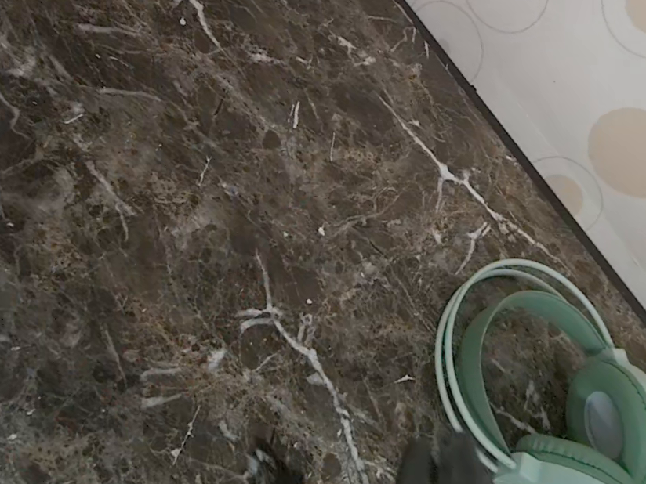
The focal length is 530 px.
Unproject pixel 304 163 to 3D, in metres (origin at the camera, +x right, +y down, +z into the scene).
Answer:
(-0.013, -0.067, 0.476)

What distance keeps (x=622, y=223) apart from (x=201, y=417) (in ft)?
1.548

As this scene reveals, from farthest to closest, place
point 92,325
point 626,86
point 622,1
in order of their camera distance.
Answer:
point 626,86, point 622,1, point 92,325

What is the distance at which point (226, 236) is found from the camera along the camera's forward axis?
43.8cm

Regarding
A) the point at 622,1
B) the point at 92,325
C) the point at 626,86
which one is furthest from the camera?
the point at 626,86

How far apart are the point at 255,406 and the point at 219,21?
0.304 m

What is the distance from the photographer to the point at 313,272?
17.85 inches

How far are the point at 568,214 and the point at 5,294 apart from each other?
0.533 m

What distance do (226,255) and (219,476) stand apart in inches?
5.52

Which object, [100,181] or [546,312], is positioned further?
[546,312]

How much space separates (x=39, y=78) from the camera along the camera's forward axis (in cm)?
42.2

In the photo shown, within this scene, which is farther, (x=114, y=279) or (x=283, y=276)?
(x=283, y=276)

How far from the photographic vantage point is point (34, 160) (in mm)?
409

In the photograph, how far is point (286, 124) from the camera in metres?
0.480

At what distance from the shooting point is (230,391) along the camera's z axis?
413 millimetres

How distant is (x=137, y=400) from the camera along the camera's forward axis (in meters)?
0.394

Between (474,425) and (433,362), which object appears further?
(433,362)

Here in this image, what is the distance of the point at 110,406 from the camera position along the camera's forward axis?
0.389 m

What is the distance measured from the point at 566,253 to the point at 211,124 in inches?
15.29

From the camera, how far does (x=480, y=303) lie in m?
0.502

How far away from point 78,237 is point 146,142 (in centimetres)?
7.9

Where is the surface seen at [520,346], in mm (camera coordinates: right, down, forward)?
(195, 96, 504)

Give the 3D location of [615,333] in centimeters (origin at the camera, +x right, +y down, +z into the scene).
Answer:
(32.6, 9.8, 55.2)
